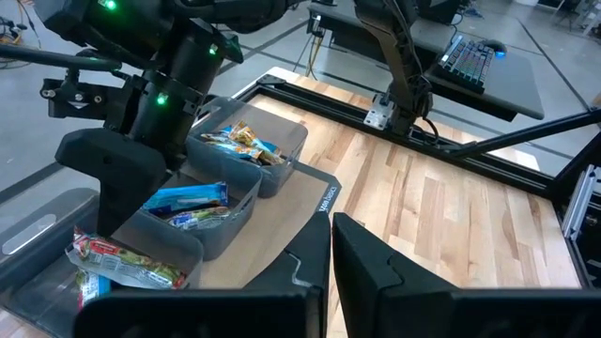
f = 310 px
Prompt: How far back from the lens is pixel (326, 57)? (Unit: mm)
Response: About 3301 mm.

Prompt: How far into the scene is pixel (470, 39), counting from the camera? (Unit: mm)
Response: About 1186 mm.

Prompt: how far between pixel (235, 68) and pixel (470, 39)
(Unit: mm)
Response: About 2048 mm.

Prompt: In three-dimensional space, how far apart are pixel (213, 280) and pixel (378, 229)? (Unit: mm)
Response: About 275 mm.

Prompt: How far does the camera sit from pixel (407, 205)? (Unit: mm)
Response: About 569 mm.

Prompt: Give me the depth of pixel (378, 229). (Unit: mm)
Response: About 513 mm.

